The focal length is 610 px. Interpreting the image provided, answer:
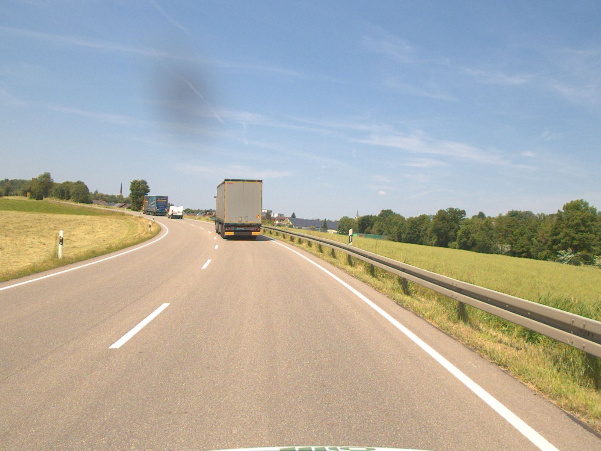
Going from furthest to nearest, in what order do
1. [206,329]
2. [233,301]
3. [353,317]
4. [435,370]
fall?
[233,301], [353,317], [206,329], [435,370]

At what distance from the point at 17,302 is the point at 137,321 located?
339 centimetres

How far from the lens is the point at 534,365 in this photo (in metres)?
6.18

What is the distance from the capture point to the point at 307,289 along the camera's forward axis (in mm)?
13571

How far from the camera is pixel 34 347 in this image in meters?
7.28

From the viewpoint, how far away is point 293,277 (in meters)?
16.6

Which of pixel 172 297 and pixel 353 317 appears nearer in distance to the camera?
pixel 353 317

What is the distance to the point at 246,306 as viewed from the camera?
35.5 ft

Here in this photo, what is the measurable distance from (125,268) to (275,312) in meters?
9.97

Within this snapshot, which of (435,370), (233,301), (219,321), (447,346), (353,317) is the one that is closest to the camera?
(435,370)

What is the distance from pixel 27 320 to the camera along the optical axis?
30.0 ft

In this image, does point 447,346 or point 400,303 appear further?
point 400,303

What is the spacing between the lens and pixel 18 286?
13.4 meters

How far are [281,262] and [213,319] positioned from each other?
12328 millimetres

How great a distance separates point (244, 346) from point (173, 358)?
3.33 ft

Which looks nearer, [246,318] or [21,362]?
[21,362]

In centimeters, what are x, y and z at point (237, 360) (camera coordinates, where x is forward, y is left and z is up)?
(663, 69, -141)

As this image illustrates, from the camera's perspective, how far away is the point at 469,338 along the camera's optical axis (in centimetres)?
806

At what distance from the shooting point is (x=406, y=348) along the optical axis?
734cm

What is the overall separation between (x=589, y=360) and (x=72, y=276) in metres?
13.7

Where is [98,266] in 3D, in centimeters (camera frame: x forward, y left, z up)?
(1921, 642, -125)

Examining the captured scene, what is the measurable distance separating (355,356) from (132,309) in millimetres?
4842

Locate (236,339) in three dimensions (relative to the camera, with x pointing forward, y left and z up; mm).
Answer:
(7890, 830, -1414)
